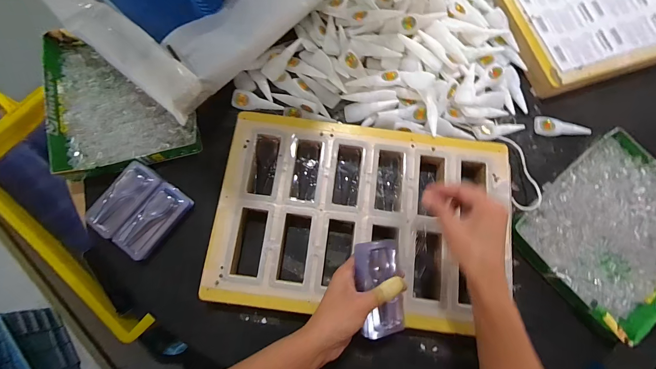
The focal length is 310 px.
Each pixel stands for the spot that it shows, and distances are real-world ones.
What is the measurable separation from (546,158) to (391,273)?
0.346 metres

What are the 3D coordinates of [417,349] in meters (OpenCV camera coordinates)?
(0.126, 0.232, 0.440)

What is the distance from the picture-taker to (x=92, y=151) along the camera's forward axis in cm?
48.8

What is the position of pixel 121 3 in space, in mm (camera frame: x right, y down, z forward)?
(-313, -275, 476)

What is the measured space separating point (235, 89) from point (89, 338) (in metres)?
0.580

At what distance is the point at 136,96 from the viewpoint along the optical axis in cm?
50.9

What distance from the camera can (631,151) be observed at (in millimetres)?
504

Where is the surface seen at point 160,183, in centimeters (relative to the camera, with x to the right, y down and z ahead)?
(-25.2, -0.2, 47.2)

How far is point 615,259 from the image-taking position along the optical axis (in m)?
0.471

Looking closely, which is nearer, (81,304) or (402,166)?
(402,166)

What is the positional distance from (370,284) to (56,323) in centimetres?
62.1

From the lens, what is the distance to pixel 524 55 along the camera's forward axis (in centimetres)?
54.1

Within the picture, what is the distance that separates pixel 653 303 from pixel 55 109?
93.4cm

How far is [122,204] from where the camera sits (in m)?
0.448

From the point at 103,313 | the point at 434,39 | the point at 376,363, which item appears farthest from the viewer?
the point at 103,313

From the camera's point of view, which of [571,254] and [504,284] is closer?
[504,284]

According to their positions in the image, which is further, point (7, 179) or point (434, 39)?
point (7, 179)

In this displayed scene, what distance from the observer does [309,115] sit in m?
0.511

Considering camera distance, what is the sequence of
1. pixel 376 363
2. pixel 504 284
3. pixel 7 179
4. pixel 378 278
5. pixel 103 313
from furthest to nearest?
pixel 7 179 > pixel 103 313 > pixel 376 363 > pixel 378 278 > pixel 504 284

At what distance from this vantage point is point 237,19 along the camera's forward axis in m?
0.482

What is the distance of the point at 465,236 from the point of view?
0.329 metres

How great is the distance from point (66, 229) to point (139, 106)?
42.0 centimetres

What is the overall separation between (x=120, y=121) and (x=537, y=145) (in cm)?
68.0
